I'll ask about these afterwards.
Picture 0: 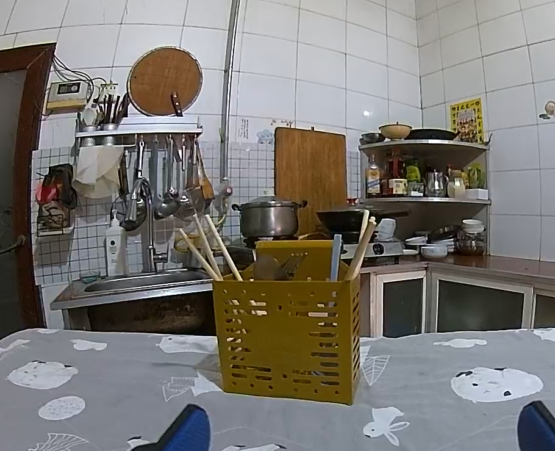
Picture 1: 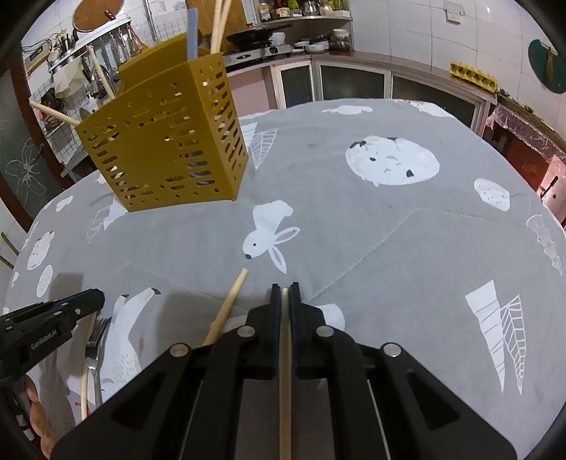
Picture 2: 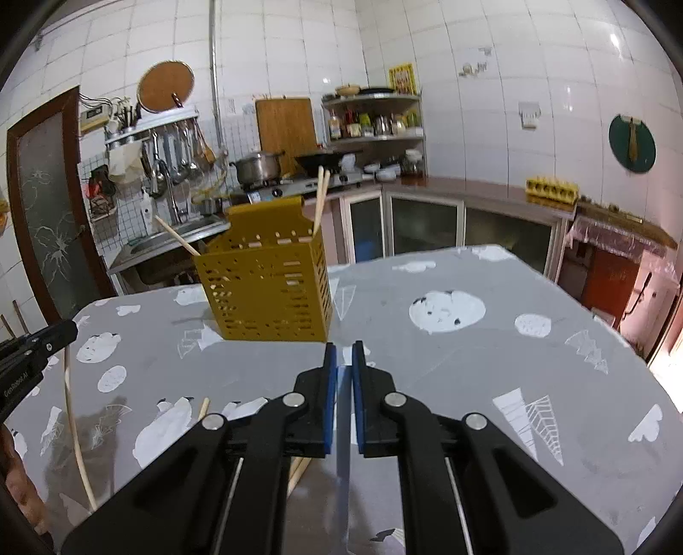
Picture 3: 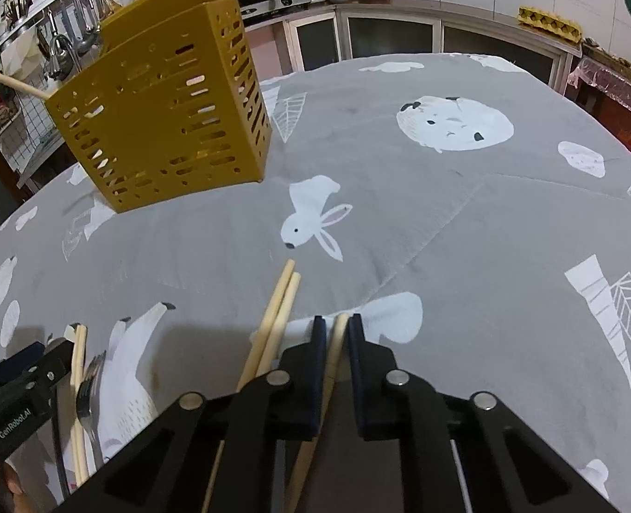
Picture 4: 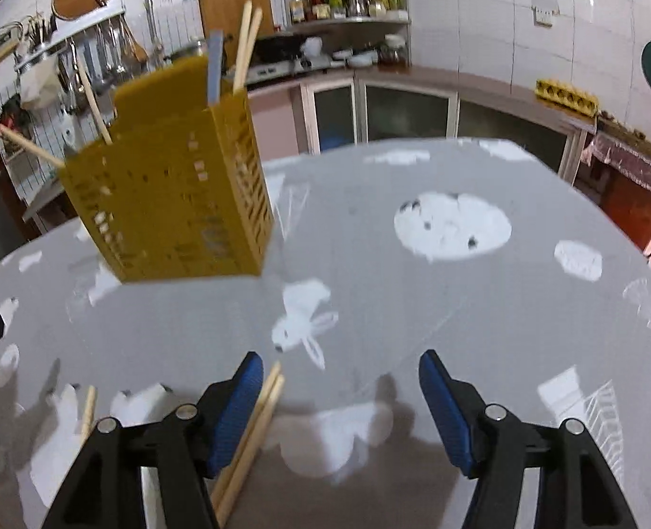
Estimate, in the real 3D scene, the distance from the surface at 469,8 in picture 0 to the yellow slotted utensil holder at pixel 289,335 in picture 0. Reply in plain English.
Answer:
Around 2520 millimetres, point to point.
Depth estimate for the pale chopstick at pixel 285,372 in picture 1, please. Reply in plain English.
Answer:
97 millimetres from the camera.
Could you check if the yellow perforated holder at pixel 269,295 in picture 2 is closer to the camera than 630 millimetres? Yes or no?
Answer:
yes
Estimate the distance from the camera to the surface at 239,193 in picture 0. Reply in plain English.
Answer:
Roughly 1862 millimetres from the viewpoint.
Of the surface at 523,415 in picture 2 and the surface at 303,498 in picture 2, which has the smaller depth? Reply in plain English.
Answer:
The surface at 303,498 in picture 2 is closest.
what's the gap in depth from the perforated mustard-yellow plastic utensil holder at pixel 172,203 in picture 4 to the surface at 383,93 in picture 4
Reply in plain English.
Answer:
Roughly 1022 millimetres farther from the camera.
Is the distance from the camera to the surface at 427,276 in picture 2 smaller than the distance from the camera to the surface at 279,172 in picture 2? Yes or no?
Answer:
yes
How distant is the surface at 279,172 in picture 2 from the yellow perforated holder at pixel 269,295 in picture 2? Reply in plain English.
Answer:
Approximately 1203 millimetres.
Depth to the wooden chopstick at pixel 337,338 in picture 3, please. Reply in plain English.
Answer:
Roughly 122 millimetres from the viewpoint.
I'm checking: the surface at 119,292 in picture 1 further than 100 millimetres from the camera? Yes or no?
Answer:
yes
